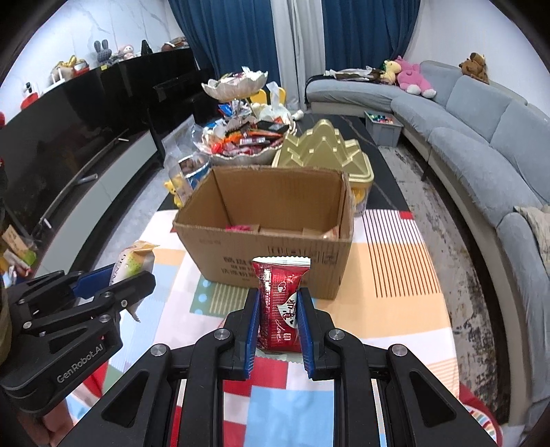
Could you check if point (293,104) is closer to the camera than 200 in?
yes
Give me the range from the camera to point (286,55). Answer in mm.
1734 mm
